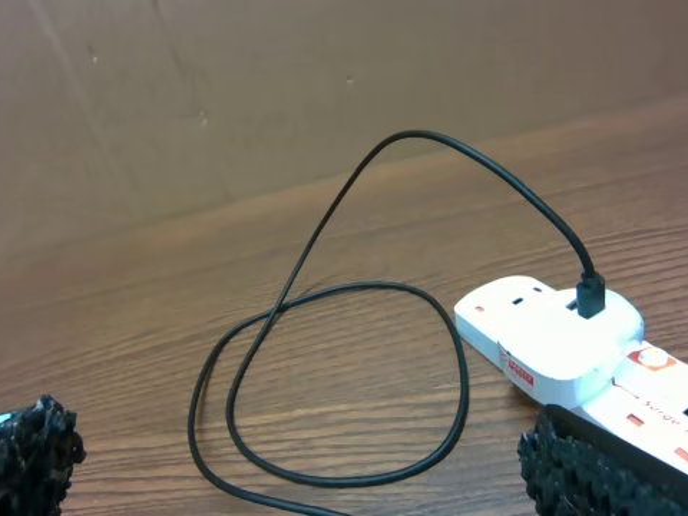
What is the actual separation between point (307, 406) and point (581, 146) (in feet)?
1.376

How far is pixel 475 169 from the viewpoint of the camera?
53.9 cm

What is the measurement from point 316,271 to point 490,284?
6.77 inches

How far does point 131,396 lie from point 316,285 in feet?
0.595

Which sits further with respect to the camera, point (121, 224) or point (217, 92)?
point (121, 224)

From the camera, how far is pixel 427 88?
574mm

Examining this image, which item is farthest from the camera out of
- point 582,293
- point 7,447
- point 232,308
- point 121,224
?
point 121,224

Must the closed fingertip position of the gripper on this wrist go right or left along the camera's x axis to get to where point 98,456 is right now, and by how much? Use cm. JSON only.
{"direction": "left", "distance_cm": 16.7}

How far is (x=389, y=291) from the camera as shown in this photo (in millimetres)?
396

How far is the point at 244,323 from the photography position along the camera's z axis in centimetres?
40.2

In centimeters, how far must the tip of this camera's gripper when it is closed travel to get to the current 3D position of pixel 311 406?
22.9

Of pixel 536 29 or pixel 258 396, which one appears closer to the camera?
pixel 258 396

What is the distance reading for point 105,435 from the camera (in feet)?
1.088

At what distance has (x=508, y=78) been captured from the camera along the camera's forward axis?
572mm

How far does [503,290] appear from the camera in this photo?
32.7 centimetres

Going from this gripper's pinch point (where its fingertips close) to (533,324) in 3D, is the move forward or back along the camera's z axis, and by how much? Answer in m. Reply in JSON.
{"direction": "forward", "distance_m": 0.165}

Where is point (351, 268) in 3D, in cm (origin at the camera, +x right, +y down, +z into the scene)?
(0.6, 1.0, 43.7)

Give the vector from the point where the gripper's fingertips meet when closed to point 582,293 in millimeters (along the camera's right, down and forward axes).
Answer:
(126, -17, 145)

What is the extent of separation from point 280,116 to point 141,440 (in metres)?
0.414

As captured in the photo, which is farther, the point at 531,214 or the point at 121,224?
the point at 121,224

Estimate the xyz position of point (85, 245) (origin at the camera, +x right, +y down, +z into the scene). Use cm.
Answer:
(-37.3, -1.8, 64.1)

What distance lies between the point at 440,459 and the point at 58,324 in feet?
1.391

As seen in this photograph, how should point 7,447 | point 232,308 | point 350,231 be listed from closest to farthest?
point 7,447 < point 232,308 < point 350,231

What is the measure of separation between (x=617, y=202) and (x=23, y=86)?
67.9 centimetres

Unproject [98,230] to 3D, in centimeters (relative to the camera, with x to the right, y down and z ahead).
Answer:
(-36.5, -4.2, 66.2)

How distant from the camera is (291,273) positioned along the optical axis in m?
0.422

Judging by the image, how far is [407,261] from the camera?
0.425 meters
